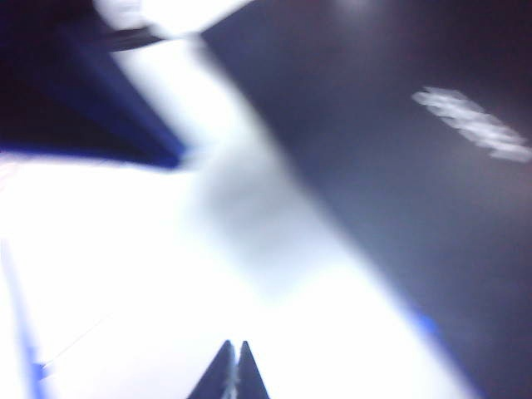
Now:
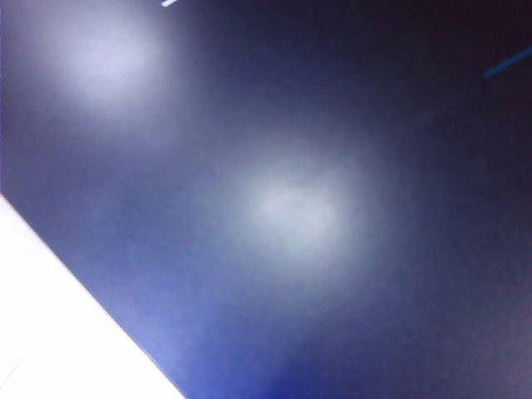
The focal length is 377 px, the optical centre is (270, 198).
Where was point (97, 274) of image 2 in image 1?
[423, 279]
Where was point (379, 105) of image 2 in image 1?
out of view
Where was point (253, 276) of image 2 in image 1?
out of view
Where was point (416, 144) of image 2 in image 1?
out of view
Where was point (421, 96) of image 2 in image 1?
out of view
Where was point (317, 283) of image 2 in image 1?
out of view
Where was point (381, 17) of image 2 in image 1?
out of view
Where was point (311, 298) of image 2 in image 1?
out of view
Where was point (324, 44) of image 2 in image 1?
out of view
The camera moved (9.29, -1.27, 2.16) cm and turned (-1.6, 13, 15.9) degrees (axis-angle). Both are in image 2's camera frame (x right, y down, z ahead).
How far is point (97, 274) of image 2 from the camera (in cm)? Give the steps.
In image 1: (423, 279)
Lens distortion: small
Corrected for the turn = (423, 279) rotated by (1.6, -13, -15.9) degrees = (344, 233)
Disparity in x = 344 - 97 = 247 px
Pixels from centre = 344 - 270 = 74 px
Depth = (focal length × move right - pixels from centre × move ahead) / disparity = (377 × 9.29 - 74 × 2.16) / 247 = (3502.33 - 159.84) / 247 = 3342.49 / 247 = 13.5 cm
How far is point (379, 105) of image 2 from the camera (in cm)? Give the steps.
In image 1: out of view, so can't triangulate
Depth ≈ 14.1 cm
